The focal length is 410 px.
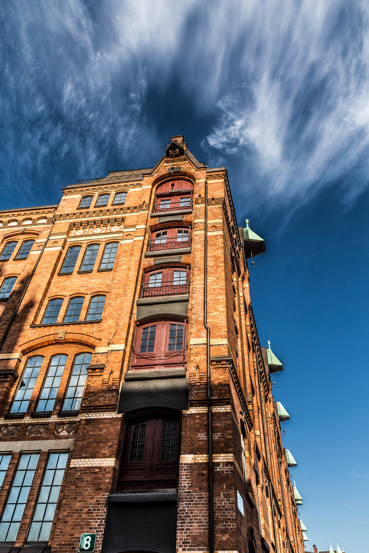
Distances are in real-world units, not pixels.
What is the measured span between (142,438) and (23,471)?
4427 millimetres

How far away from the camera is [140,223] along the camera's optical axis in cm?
2159

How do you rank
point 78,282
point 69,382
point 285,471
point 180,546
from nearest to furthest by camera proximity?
1. point 180,546
2. point 69,382
3. point 78,282
4. point 285,471

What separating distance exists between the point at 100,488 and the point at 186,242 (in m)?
11.5

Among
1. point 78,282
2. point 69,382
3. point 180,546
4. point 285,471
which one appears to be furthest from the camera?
point 285,471

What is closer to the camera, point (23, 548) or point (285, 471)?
point (23, 548)

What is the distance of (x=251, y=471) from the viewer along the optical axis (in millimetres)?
17531

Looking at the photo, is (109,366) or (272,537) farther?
(272,537)

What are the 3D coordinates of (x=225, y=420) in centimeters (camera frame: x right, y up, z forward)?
(134, -469, 1333)

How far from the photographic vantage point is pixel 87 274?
67.1ft

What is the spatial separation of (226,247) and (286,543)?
26451 millimetres

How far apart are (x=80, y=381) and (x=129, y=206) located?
10827 mm

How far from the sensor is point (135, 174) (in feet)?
89.1

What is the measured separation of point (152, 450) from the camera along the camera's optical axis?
13.6m

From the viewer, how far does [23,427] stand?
15.3m

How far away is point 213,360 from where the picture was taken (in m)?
14.9

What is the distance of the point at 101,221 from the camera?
2308cm

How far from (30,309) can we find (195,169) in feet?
39.5

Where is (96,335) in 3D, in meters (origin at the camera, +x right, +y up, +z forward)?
(-3.66, -2.46, 17.08)

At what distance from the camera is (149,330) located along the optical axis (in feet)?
56.0

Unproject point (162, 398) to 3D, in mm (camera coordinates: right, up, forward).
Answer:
(-775, -4229, 14250)

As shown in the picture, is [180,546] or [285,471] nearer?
[180,546]

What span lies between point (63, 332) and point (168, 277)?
5.21m
